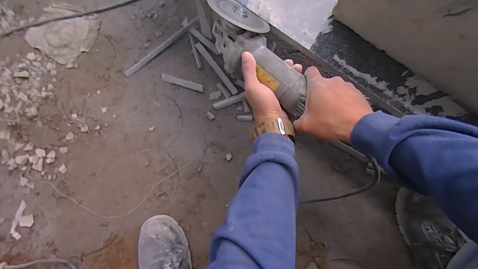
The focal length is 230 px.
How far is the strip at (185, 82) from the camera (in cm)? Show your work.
Edge pixels: (161, 76), (203, 89)
Actual span ≈ 12.0 cm
Apparent span = √((203 - 161)² + (89 - 76)²) = 44 px
Depth = focal length × actual span / apparent span = 230 × 12.0 / 44 = 62.7 cm
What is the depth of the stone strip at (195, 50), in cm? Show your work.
Edge pixels: (189, 31), (200, 68)
Actual span ≈ 11.0 cm
Apparent span = √((200 - 189)² + (68 - 31)²) = 39 px
Depth = focal length × actual span / apparent span = 230 × 11.0 / 39 = 64.9 cm
